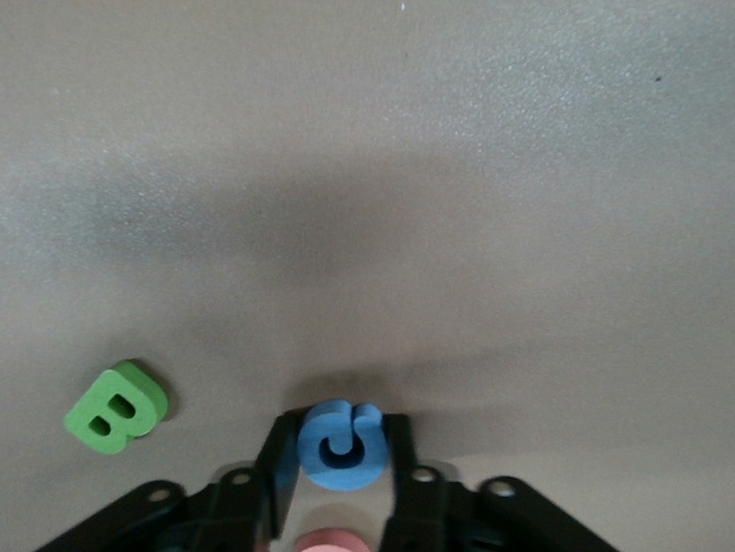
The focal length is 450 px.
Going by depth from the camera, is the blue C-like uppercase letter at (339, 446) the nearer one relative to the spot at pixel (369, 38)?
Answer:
no
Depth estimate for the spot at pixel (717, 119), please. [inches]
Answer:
The camera is 5.0 inches from the spot at pixel (717, 119).
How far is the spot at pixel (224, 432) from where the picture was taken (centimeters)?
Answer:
15.9 centimeters from the camera.
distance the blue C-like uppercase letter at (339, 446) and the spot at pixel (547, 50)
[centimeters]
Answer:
Around 13.6 centimeters.
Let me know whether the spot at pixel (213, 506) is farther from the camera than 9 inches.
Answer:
no
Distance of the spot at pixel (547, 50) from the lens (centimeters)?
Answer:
Close to 12.3 centimeters.
